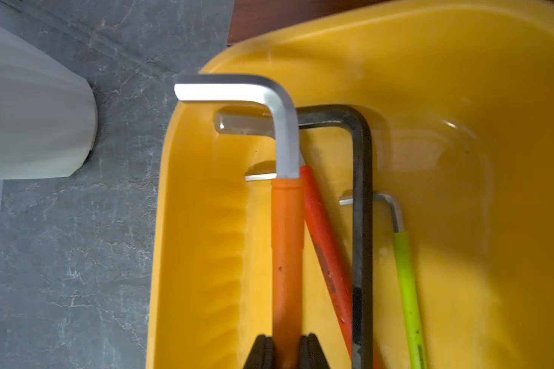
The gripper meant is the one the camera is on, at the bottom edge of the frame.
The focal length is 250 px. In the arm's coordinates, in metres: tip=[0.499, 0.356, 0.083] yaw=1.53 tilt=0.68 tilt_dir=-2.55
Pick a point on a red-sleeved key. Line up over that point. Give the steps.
Red-sleeved key: at (326, 260)
Going straight down, the gripper lands at: (327, 307)
Error right in the image ≈ 0.003 m
Error up in the image ≈ 0.028 m
Image right, in the arm's axes = (cos(yaw), sin(yaw)) = (cos(1.53), sin(1.53)) = (0.041, 0.999)
Image up, in the arm's axes = (-sin(yaw), cos(yaw)) = (-0.999, 0.041)
Move = error right · image right + error up · image up = 0.003 · (0.041, 0.999) + 0.028 · (-0.999, 0.041) = (-0.028, 0.004) m
Goal = tip + move = (0.499, 0.356) + (-0.028, 0.004) = (0.471, 0.360) m
Distance to move = √((-0.028)² + 0.004²) = 0.028 m
Lined up already (within 0.02 m)? 0.028 ≥ 0.02, so no
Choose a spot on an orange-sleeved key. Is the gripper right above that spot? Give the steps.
Orange-sleeved key: at (287, 260)
Going straight down, the gripper lands at: (327, 307)
Error right in the image ≈ 0.009 m (measured in the arm's xy plane; from this camera angle, the point appears left of the landing spot)
Error up in the image ≈ 0.034 m
Image right, in the arm's axes = (cos(yaw), sin(yaw)) = (cos(1.53), sin(1.53)) = (0.041, 0.999)
Image up, in the arm's axes = (-sin(yaw), cos(yaw)) = (-0.999, 0.041)
Move = error right · image right + error up · image up = 0.009 · (0.041, 0.999) + 0.034 · (-0.999, 0.041) = (-0.034, 0.010) m
Goal = tip + move = (0.499, 0.356) + (-0.034, 0.010) = (0.465, 0.366) m
Distance to move = √((-0.034)² + 0.010²) = 0.035 m
Lined up (within 0.02 m)? 0.035 ≥ 0.02, so no
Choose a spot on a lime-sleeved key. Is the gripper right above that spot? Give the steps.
Lime-sleeved key: at (410, 300)
Going straight down, the gripper lands at: (327, 307)
Error right in the image ≈ 0.044 m
Error up in the image ≈ 0.011 m
Image right, in the arm's axes = (cos(yaw), sin(yaw)) = (cos(1.53), sin(1.53)) = (0.041, 0.999)
Image up, in the arm's axes = (-sin(yaw), cos(yaw)) = (-0.999, 0.041)
Move = error right · image right + error up · image up = 0.044 · (0.041, 0.999) + 0.011 · (-0.999, 0.041) = (-0.009, 0.044) m
Goal = tip + move = (0.499, 0.356) + (-0.009, 0.044) = (0.490, 0.400) m
Distance to move = √((-0.009)² + 0.044²) = 0.045 m
Lined up (within 0.02 m)? 0.045 ≥ 0.02, so no
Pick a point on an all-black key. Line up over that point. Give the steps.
All-black key: at (362, 241)
Going straight down, the gripper lands at: (327, 307)
Error right in the image ≈ 0.023 m
Error up in the image ≈ 0.038 m
Image right, in the arm's axes = (cos(yaw), sin(yaw)) = (cos(1.53), sin(1.53)) = (0.041, 0.999)
Image up, in the arm's axes = (-sin(yaw), cos(yaw)) = (-0.999, 0.041)
Move = error right · image right + error up · image up = 0.023 · (0.041, 0.999) + 0.038 · (-0.999, 0.041) = (-0.037, 0.025) m
Goal = tip + move = (0.499, 0.356) + (-0.037, 0.025) = (0.462, 0.381) m
Distance to move = √((-0.037)² + 0.025²) = 0.045 m
Lined up already (within 0.02 m)? 0.045 ≥ 0.02, so no
